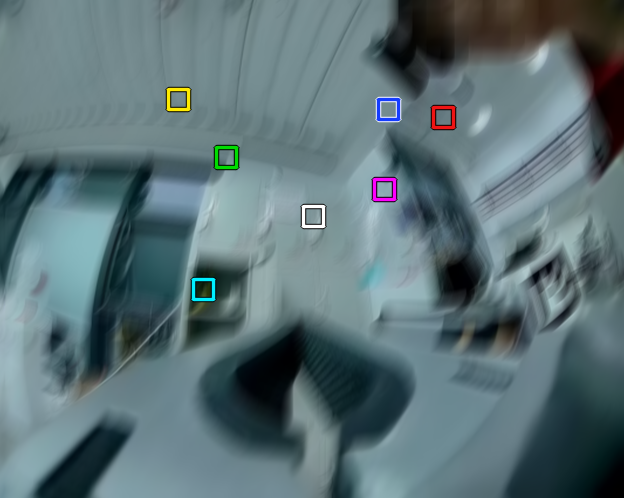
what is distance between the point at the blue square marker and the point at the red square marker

About 402 cm

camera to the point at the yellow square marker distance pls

About 107 cm

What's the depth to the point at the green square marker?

About 156 cm

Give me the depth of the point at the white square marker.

About 104 cm

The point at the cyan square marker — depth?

About 78 cm

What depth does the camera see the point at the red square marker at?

About 335 cm

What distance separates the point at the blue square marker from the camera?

About 128 cm

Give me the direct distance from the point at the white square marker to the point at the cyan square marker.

About 72 cm

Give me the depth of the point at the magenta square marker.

About 224 cm

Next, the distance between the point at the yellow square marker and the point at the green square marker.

About 78 cm

